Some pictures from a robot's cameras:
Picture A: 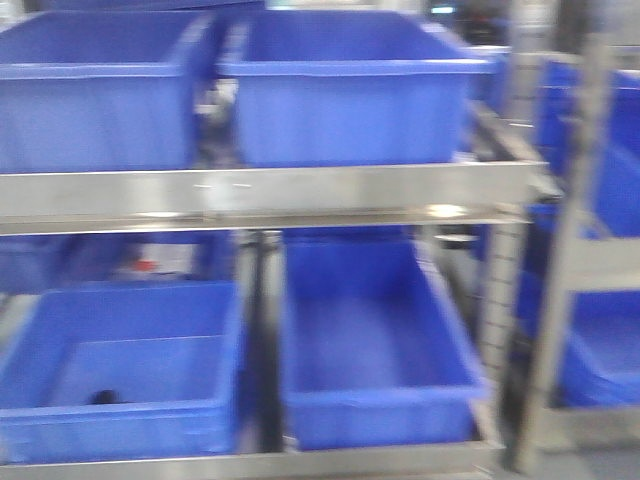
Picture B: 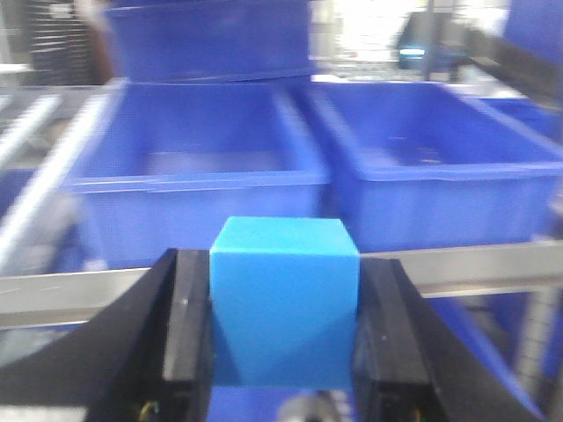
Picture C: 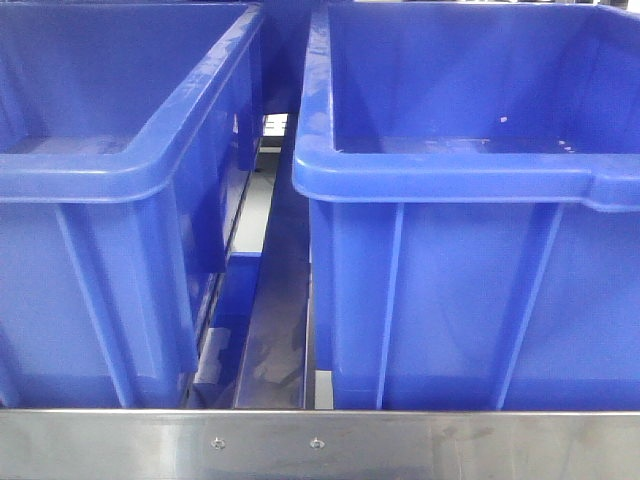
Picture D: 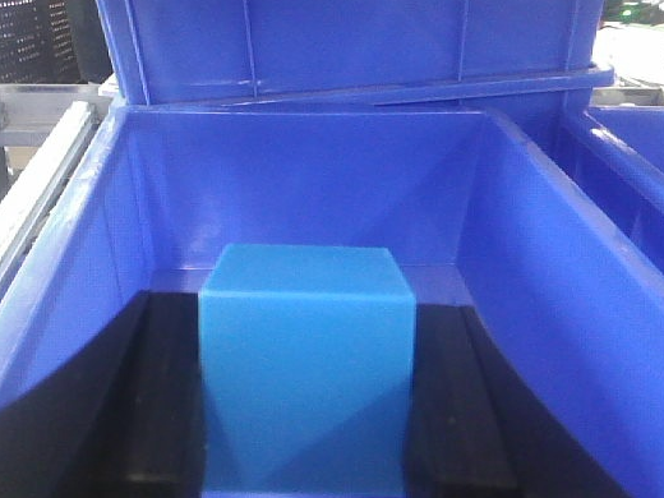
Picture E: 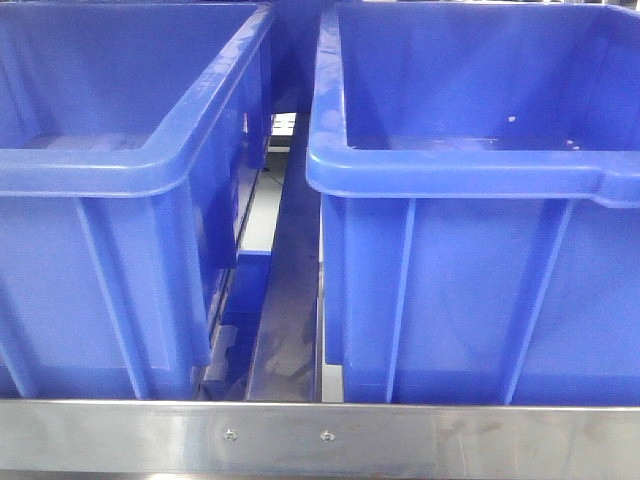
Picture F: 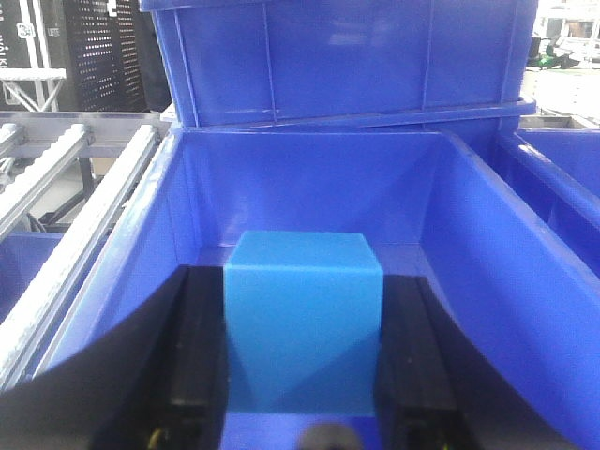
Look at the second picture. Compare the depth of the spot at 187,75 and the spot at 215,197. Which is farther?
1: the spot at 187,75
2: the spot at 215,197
1
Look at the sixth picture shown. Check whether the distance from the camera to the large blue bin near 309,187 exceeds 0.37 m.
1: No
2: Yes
2
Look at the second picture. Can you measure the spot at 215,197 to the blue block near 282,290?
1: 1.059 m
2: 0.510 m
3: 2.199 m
2
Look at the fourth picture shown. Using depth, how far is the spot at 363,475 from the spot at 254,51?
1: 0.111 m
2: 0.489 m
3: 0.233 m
2
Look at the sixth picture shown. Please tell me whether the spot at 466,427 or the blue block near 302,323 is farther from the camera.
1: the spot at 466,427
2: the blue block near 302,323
2
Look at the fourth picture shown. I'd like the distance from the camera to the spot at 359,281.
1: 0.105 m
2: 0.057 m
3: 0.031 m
1
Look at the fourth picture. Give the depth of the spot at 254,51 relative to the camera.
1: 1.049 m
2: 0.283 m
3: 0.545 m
3
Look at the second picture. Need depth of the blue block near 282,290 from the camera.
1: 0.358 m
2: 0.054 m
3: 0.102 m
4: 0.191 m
3
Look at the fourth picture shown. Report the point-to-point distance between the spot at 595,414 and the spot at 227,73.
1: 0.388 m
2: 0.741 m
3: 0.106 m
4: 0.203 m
1
